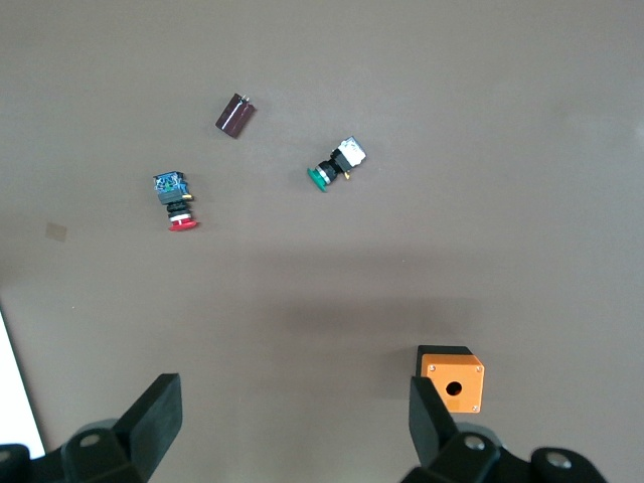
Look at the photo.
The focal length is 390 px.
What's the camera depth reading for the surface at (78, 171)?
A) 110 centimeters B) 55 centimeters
B
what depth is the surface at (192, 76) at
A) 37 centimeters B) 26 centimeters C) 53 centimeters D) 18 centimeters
C
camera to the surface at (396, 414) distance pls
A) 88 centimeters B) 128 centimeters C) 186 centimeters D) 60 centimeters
D
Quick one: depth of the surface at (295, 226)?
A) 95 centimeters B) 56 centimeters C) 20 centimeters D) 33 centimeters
B
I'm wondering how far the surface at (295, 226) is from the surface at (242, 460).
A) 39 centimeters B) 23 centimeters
A
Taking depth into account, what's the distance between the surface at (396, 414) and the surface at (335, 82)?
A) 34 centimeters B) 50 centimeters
B
